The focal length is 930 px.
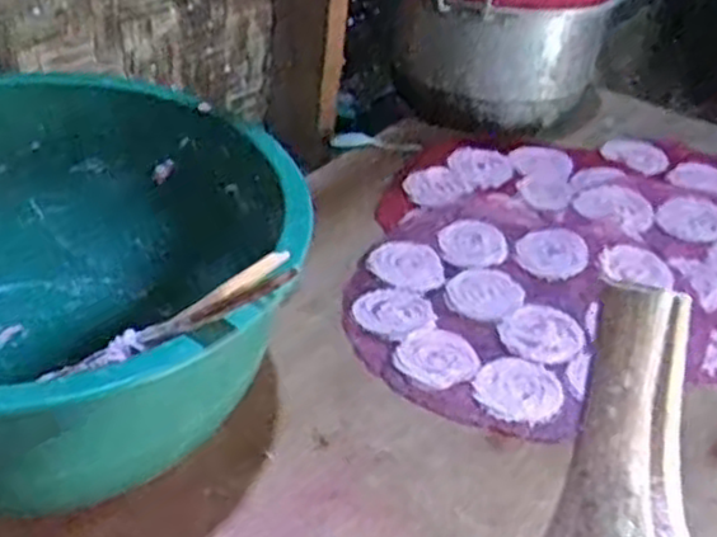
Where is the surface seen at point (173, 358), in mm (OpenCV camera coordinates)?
(-115, 56, 576)

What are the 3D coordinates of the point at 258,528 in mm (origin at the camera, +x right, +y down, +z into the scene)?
(-76, 199, 712)

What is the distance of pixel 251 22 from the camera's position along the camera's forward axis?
3.992 feet

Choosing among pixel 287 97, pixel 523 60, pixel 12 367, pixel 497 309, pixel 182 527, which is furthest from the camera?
pixel 287 97

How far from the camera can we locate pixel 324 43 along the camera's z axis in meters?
1.227

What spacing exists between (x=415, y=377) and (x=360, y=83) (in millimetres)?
703

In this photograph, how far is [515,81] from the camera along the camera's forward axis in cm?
118.4

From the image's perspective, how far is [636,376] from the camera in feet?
1.317

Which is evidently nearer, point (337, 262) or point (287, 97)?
point (337, 262)

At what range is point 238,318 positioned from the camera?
2.052 ft

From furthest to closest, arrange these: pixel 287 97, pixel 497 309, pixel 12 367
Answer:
pixel 287 97
pixel 497 309
pixel 12 367

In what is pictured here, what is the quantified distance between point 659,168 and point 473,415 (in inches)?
19.79

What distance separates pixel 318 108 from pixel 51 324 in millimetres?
530

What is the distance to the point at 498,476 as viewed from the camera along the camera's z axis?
773 millimetres

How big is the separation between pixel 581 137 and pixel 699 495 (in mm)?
578

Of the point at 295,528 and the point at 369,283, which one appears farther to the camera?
the point at 369,283

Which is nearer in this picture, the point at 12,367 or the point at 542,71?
the point at 12,367

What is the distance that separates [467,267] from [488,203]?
12.9cm

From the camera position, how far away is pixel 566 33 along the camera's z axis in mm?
1158

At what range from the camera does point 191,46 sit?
3.802 feet

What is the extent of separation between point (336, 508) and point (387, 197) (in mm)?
460

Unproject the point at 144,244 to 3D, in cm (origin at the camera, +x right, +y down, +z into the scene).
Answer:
(-21.6, -2.4, 93.3)

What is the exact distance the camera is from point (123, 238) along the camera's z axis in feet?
3.058
